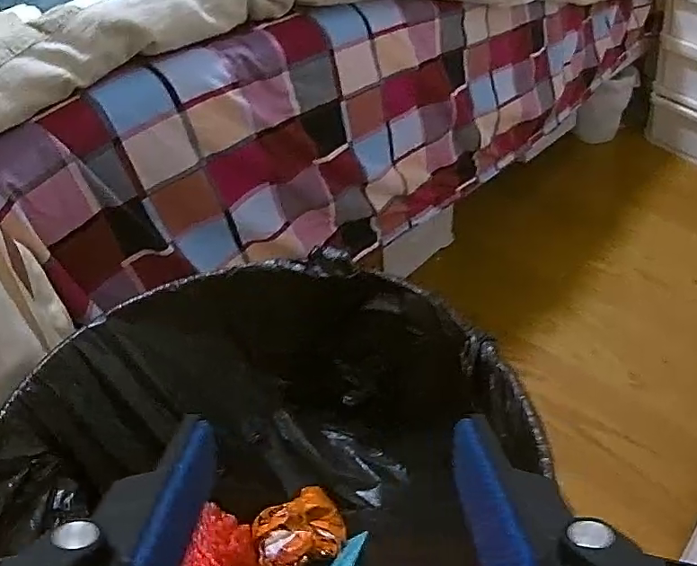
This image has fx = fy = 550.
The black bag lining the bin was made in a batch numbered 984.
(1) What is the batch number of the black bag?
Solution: Batch 984
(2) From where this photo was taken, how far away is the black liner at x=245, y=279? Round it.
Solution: Roughly 32 centimeters from the viewpoint.
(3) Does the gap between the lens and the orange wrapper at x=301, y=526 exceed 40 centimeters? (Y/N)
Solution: N.
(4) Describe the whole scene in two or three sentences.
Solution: A gripper with two blue-padded fingers is held over a bin lined with a black plastic bag, with a few colourful crumpled items inside. Behind it, a multicoloured checked cloth hangs down the side of what looks like a bed. To the right is a wooden floor, with white drawers in the far corner.
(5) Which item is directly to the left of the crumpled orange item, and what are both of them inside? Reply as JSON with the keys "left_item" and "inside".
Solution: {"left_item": "red textured item", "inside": "bin with a black bag"}
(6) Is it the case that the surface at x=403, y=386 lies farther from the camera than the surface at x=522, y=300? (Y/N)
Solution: N.
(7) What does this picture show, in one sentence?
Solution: It shows a close view into a bag-lined bin from a gripper's camera, beside a bed-like piece of furniture draped in checked fabric on a wooden floor.
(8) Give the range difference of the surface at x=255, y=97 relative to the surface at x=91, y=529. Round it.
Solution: By about 47 centimeters.
